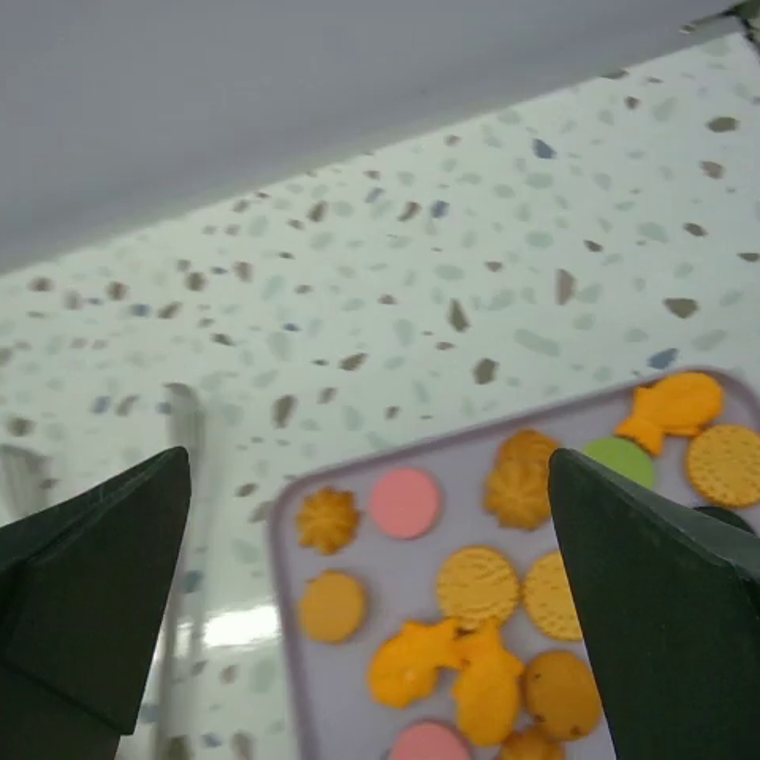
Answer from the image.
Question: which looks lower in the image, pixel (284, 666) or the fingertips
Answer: pixel (284, 666)

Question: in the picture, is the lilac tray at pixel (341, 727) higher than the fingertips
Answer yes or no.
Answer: no

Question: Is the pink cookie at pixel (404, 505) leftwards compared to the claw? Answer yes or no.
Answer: no

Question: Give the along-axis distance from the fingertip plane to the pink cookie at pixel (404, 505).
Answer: approx. 10.9 cm

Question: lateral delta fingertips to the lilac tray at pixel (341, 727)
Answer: 1.7 cm to the left

